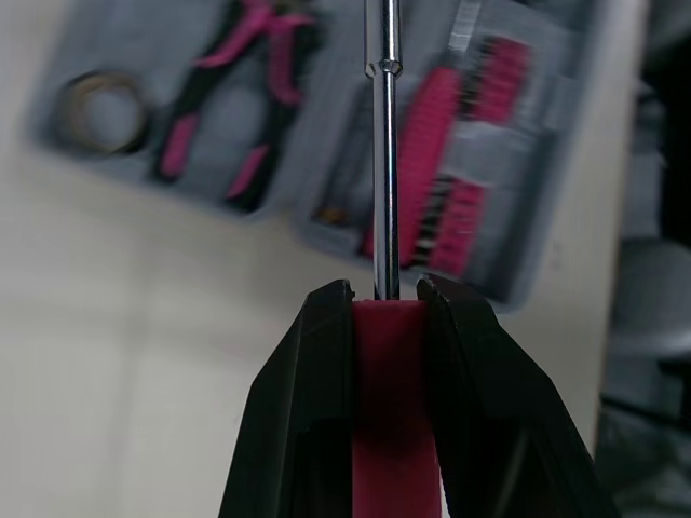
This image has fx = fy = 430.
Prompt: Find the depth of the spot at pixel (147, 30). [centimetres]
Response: 20.6 cm

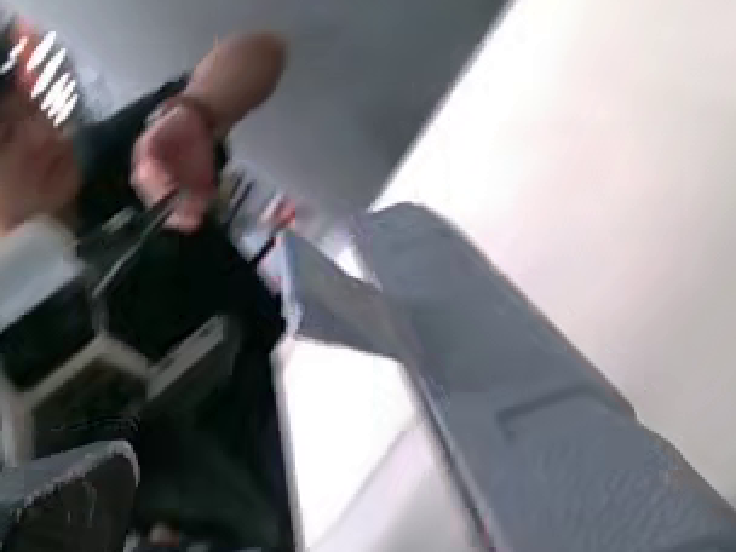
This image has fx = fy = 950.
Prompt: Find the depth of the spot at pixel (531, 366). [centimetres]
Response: 11.5 cm

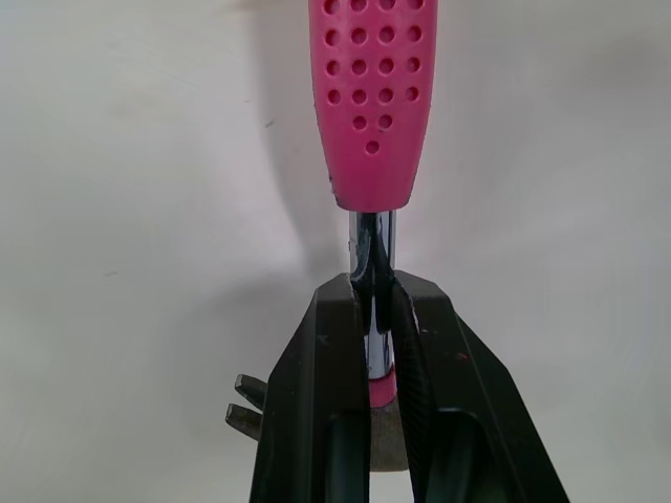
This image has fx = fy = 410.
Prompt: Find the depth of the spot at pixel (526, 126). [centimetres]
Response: 9.8 cm

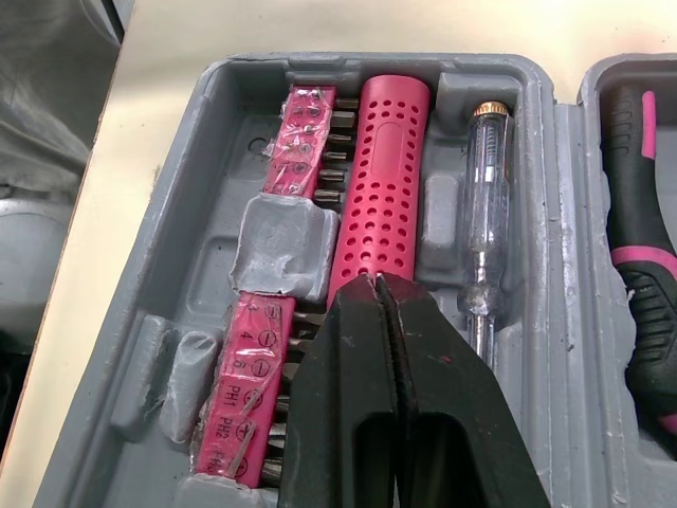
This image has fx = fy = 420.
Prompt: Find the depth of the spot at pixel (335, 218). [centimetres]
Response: 12.6 cm

